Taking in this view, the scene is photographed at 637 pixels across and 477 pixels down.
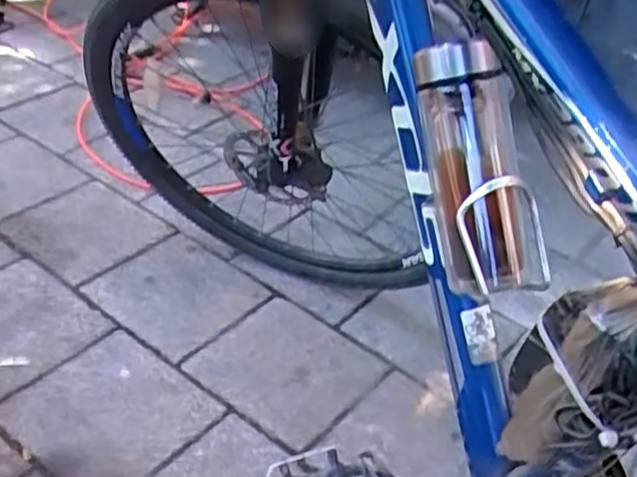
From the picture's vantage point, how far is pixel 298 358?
3.925 ft

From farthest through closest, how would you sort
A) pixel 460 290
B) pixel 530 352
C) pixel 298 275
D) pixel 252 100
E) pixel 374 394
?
pixel 252 100, pixel 298 275, pixel 374 394, pixel 460 290, pixel 530 352

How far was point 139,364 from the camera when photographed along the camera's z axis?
3.679ft

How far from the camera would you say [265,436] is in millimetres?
1057

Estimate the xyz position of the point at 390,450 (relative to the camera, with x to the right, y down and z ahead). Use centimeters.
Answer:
(10.7, 31.7, 109.7)

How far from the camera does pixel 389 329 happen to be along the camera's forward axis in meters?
1.28

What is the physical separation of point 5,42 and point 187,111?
0.47 metres

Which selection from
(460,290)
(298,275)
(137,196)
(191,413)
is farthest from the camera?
(137,196)

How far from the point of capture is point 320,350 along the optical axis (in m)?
1.23

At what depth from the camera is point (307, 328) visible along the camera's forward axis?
4.150ft

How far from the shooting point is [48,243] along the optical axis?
4.194 ft

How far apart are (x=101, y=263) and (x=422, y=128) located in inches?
32.86

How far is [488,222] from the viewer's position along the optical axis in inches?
23.15

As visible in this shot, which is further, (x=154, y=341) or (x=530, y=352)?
(x=154, y=341)

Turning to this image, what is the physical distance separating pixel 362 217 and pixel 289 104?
0.59m

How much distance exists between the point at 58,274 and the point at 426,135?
2.764 ft

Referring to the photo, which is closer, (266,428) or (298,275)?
(266,428)

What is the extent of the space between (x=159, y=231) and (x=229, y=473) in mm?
526

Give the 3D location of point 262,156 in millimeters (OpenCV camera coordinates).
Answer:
(-81, -119, 1068)

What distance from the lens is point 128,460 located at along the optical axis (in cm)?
99.1

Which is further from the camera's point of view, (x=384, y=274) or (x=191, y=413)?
(x=384, y=274)

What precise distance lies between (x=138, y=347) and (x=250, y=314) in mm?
209

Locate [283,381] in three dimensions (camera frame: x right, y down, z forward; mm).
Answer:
(-55, 226, 1157)
